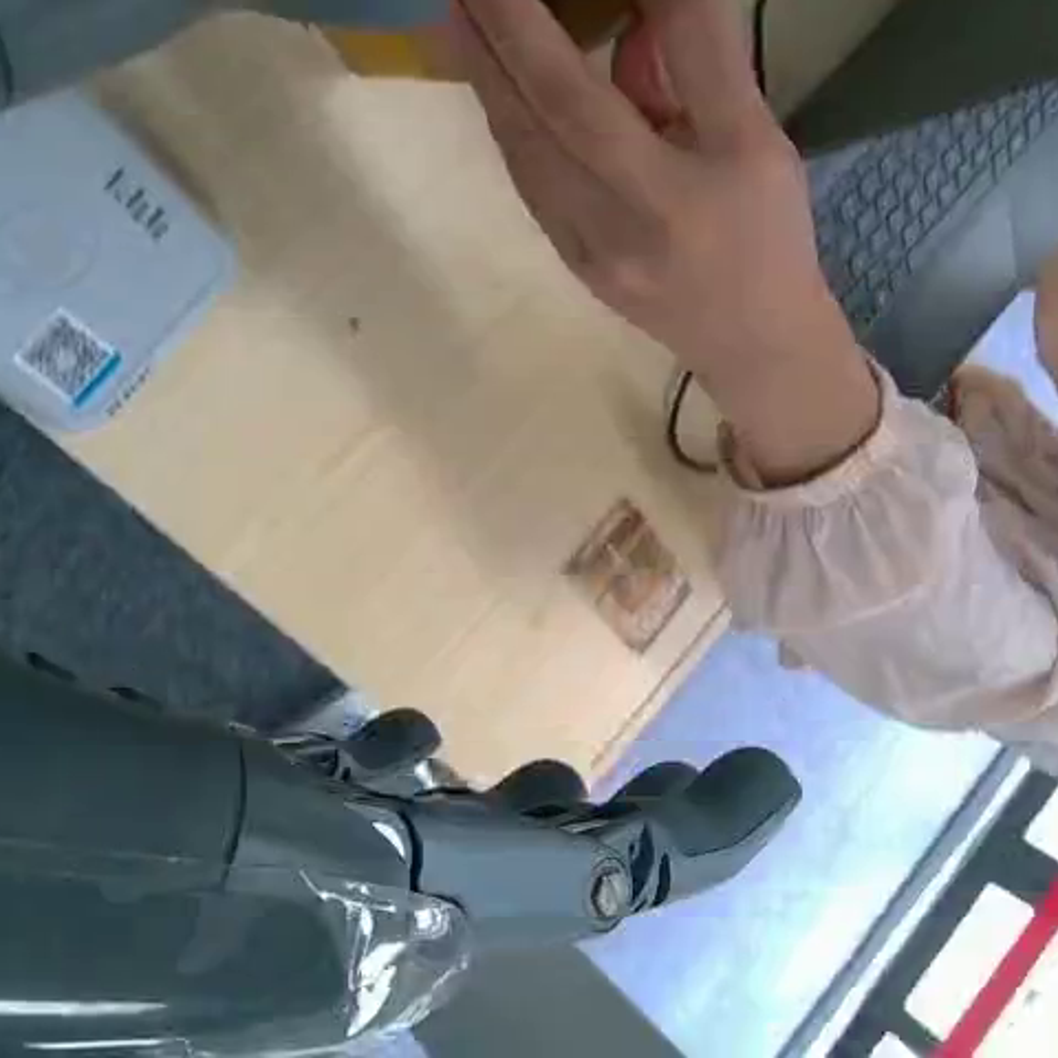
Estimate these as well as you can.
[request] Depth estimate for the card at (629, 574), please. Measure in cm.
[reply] 52.5 cm.
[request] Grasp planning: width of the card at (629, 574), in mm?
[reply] 55 mm.
